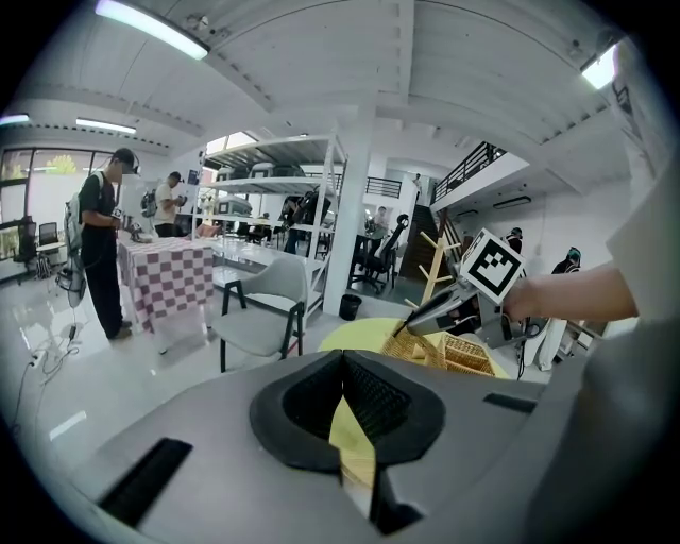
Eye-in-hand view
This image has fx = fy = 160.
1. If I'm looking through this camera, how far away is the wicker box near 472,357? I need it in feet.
1.0 ft
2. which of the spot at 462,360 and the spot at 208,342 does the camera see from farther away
The spot at 208,342
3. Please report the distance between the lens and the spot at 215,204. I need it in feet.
5.6 ft
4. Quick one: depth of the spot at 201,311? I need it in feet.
4.3 ft
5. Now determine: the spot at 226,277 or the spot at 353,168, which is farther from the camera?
The spot at 226,277
